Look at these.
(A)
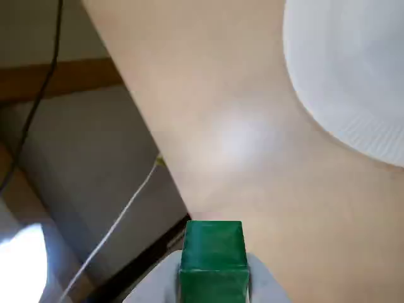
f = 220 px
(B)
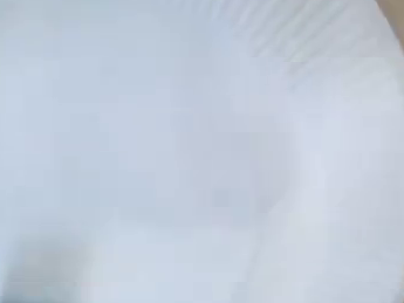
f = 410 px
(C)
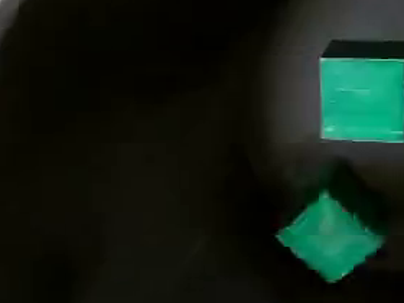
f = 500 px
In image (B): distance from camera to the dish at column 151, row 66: 11.4 cm.
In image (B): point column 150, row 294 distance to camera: 13.4 cm.
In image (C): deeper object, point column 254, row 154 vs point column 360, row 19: Point column 254, row 154.
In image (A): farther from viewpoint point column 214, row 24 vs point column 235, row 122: Point column 235, row 122.
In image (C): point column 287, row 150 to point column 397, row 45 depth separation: 2.6 cm.
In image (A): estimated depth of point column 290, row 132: 18.3 cm.
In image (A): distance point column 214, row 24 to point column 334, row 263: 25.0 cm.
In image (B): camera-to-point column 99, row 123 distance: 11.5 cm.
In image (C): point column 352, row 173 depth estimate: 14.9 cm.
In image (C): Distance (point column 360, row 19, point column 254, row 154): 5.2 cm.
